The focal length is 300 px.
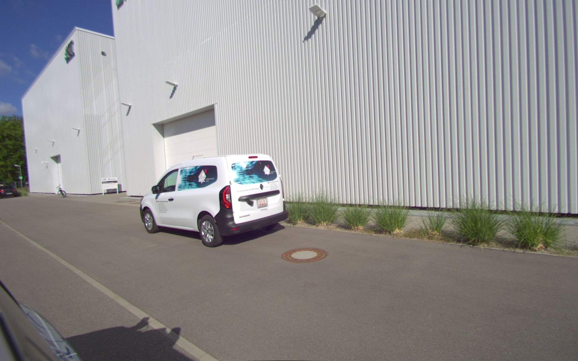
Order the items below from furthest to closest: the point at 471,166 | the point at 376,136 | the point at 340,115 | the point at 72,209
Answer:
the point at 72,209 → the point at 340,115 → the point at 376,136 → the point at 471,166

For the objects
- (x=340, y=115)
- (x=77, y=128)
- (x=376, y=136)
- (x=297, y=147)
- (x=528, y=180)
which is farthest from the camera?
(x=77, y=128)

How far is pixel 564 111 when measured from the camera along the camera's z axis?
5.92m

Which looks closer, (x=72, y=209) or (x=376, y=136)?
(x=376, y=136)

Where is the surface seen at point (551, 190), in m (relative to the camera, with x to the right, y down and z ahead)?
(5.40, 0.22, 6.08)

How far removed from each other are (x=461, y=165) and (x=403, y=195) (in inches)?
61.9

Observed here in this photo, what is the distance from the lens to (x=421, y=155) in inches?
306

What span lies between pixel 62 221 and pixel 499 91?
1460cm

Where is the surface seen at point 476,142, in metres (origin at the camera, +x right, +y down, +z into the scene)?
(4.48, -0.85, 7.00)

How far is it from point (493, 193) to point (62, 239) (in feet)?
35.3

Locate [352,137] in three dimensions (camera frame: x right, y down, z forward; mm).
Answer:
(2054, -1245, 9033)

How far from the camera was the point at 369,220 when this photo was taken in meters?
6.37

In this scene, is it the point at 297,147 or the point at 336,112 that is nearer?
the point at 336,112

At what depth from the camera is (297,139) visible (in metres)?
10.4

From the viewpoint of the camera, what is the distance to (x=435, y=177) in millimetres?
7596

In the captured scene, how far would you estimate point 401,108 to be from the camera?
7.99 meters

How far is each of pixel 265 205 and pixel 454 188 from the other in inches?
184

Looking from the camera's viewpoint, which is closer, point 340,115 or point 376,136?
point 376,136

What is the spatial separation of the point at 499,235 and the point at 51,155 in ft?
144

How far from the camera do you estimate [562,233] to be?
429cm

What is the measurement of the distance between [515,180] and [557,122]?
1.31 metres

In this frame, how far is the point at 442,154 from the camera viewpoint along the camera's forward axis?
744 centimetres

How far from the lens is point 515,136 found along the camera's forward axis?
6512 millimetres
